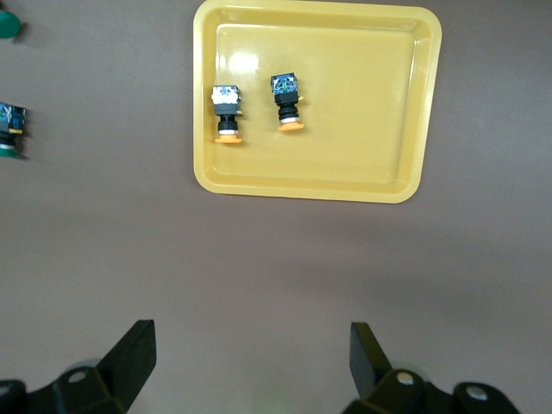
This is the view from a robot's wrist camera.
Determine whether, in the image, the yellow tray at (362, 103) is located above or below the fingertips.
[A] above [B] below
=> [A] above
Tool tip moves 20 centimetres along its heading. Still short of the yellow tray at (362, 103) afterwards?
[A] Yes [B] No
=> [A] Yes
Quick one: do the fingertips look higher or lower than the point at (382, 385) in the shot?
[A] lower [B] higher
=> [B] higher
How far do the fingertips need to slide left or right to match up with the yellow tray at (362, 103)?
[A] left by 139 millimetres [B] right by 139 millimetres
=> [B] right by 139 millimetres
